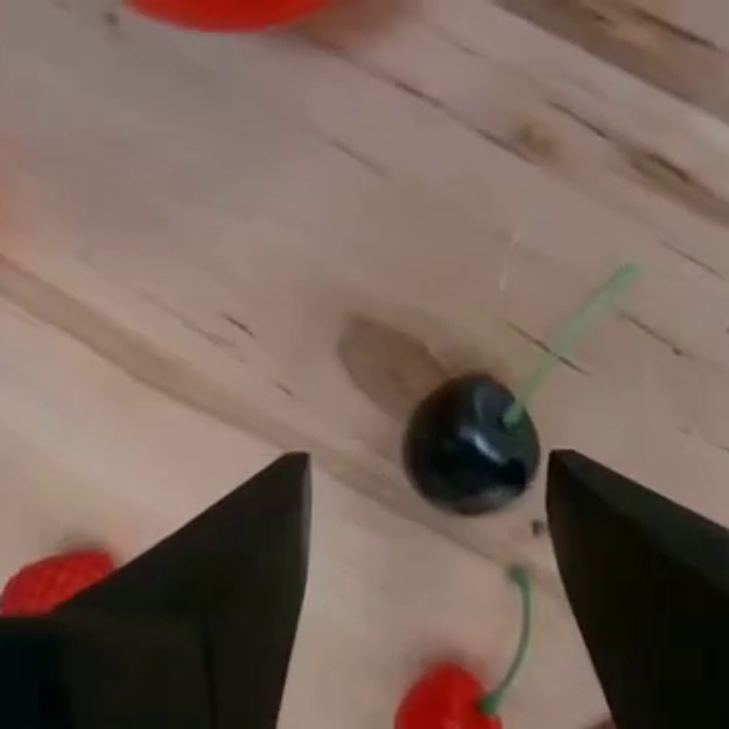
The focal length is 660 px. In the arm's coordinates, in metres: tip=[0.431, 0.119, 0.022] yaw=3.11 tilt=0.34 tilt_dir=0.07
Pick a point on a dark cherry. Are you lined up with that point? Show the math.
Dark cherry: pixel (472, 446)
Where the gripper would land: (455, 443)
Gap right in the picture ≈ 0.003 m
Gap up in the picture ≈ -0.001 m
Picture right, in the arm's axes = (cos(yaw), sin(yaw)) = (cos(3.11), sin(3.11)) = (-1.000, 0.032)
Picture up, in the arm's axes = (-sin(yaw), cos(yaw)) = (-0.032, -1.000)
Move = gap right × picture right + gap up × picture up = 0.003 × (-1.000, 0.032) + (-0.001) × (-0.032, -1.000) = (-0.003, 0.001) m
New position = tip + move = (0.431, 0.119) + (-0.003, 0.001) = (0.428, 0.120) m
Length of the move = √((-0.003)² + 0.001²) = 0.003 m
Lined up (within 0.02 m)? 0.003 < 0.02, so yes
